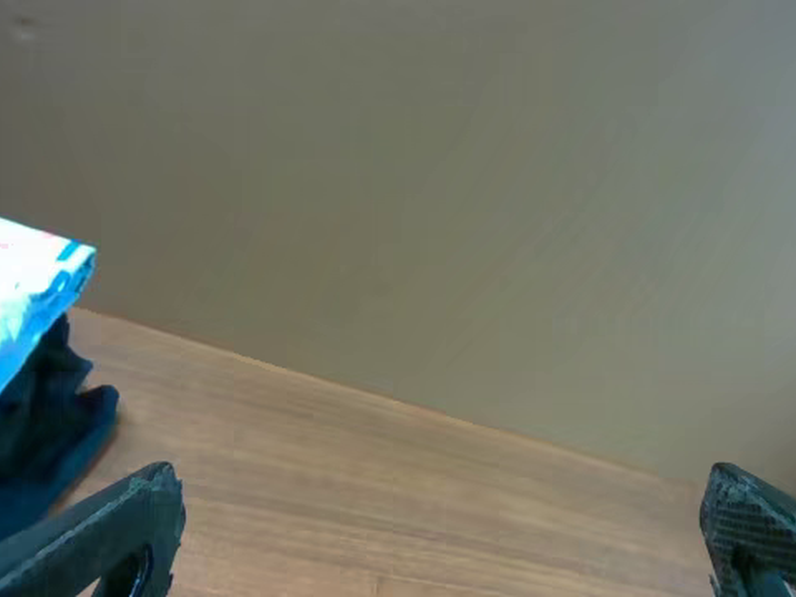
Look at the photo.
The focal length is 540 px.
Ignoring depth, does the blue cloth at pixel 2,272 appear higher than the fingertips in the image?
Yes.
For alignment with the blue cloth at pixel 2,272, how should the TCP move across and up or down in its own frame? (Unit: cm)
27.8 cm left, then 5.9 cm down.
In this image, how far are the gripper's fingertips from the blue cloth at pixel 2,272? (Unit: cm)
About 36.9 cm.
